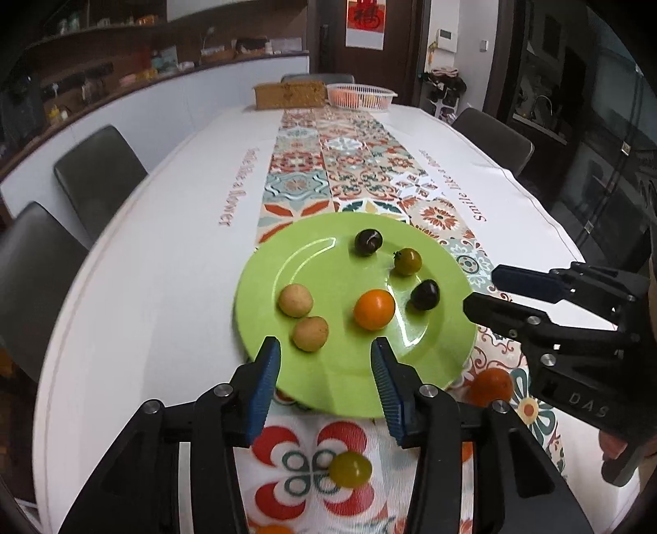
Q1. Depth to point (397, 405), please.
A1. approximately 2.9 in

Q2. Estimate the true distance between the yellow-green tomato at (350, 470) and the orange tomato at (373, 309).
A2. approximately 4.8 in

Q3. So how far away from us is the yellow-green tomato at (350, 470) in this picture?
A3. approximately 5.0 in

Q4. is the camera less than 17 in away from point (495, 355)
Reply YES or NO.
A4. YES

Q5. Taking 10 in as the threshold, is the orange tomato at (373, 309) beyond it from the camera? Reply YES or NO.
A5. NO

